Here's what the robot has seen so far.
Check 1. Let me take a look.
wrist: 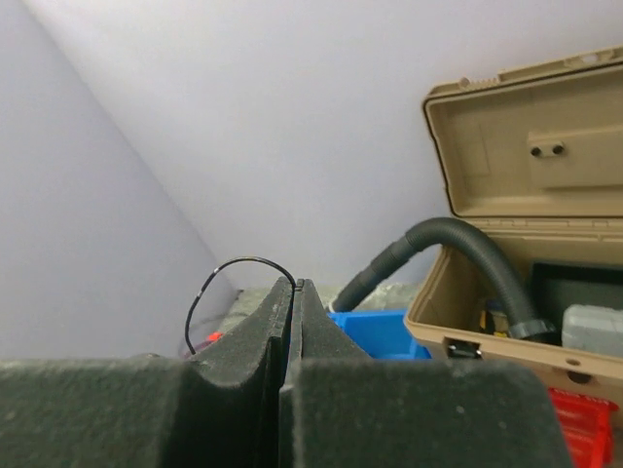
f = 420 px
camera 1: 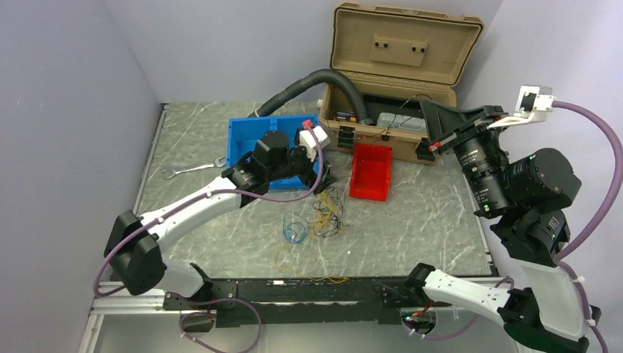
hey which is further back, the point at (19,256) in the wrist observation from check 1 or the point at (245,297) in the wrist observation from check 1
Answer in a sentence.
The point at (245,297) in the wrist observation from check 1 is deeper.
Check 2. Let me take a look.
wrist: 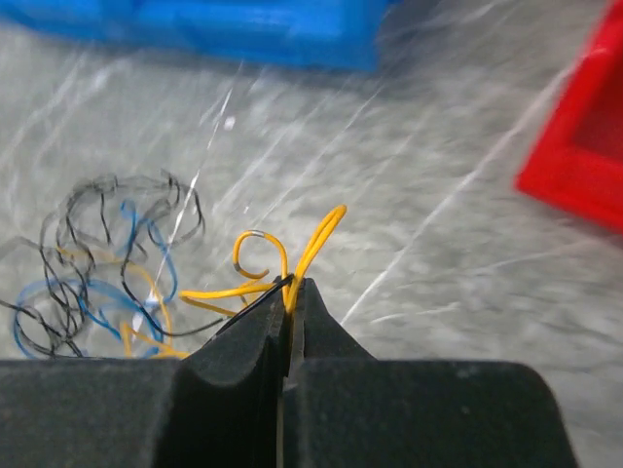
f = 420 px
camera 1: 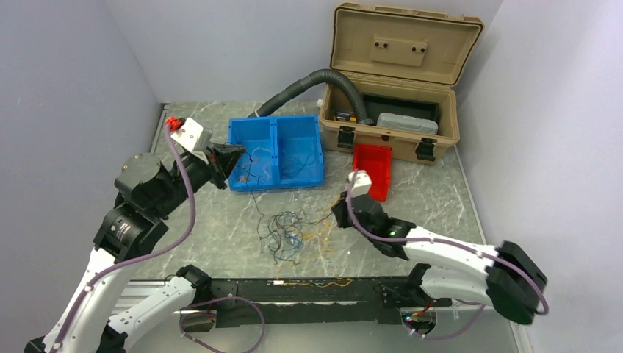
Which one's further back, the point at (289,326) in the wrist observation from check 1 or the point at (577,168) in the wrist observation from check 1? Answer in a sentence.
It's the point at (577,168) in the wrist observation from check 1.
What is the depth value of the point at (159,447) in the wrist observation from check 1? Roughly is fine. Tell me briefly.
Maybe 0.03 m.
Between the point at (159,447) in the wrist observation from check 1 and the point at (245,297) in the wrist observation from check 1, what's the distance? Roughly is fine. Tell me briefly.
Close to 1.17 m.
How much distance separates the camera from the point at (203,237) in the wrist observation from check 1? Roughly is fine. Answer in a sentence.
It's roughly 1.14 m from the lens.
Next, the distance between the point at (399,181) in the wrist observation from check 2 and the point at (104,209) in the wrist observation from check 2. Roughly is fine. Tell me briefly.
Somewhere around 0.20 m.
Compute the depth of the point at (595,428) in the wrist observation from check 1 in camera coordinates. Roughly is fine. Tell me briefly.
Around 0.53 m.
